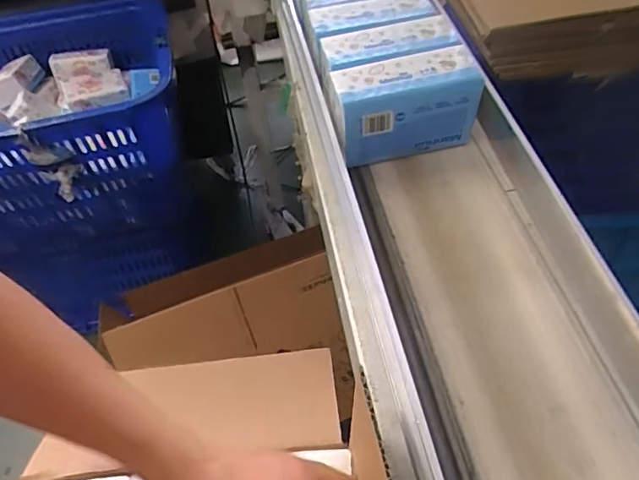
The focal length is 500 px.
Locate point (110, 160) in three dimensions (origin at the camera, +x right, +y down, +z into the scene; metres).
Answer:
(-0.416, -0.159, 1.004)

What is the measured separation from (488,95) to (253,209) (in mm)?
1163

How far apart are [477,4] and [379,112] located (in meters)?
0.340

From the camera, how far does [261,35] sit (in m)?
0.910

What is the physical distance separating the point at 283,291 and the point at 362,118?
0.607 meters

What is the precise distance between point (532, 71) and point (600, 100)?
0.473 feet

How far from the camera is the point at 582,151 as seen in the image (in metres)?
0.803

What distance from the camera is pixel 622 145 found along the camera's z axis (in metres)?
0.791

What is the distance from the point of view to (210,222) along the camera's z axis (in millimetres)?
1733

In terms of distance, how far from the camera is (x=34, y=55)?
1.228 metres

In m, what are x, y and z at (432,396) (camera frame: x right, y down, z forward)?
(0.084, 0.116, 0.374)

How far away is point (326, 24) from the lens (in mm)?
547

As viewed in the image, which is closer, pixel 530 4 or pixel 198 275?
pixel 530 4

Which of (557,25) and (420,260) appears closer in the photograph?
(420,260)

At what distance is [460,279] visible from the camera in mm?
437

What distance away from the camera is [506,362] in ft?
1.280

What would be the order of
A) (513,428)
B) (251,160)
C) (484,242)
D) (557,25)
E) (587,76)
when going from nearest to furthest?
(513,428)
(484,242)
(557,25)
(587,76)
(251,160)

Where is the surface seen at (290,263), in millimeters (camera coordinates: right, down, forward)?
(-59, 47, 1025)

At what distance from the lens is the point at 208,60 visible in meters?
1.419

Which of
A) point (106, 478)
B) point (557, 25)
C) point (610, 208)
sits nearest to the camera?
point (106, 478)

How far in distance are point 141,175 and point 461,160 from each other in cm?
75.5

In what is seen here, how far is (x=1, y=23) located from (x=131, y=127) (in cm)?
55.0

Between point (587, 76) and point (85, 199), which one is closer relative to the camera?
point (587, 76)
